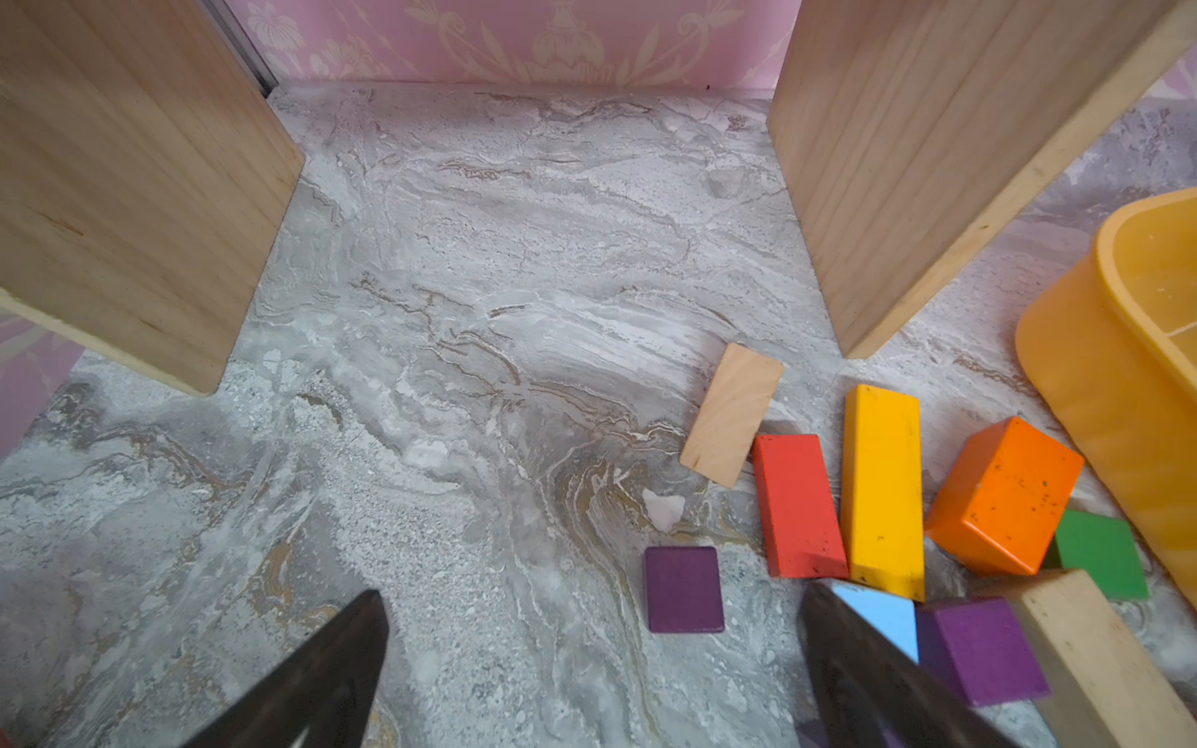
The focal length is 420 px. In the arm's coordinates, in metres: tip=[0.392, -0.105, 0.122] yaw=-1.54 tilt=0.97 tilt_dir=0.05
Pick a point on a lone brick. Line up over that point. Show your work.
Lone brick: pixel (682, 587)
Where the gripper would land: (599, 607)
Error right in the image ≈ 0.034 m
Error up in the image ≈ 0.007 m
Image right, in the arm's axes = (cos(yaw), sin(yaw)) = (cos(-1.54), sin(-1.54)) = (0.031, -1.000)
Image up, in the arm's axes = (-sin(yaw), cos(yaw)) = (1.000, 0.031)
Move = error right × image right + error up × image up = 0.034 × (0.031, -1.000) + 0.007 × (1.000, 0.031) = (0.008, -0.034) m
New position = tip + move = (0.392, -0.105) + (0.008, -0.034) = (0.400, -0.139) m
Distance to move = √(0.008² + (-0.034)²) = 0.035 m
Lined up before moving (within 0.02 m)? 0.035 ≥ 0.02, so no
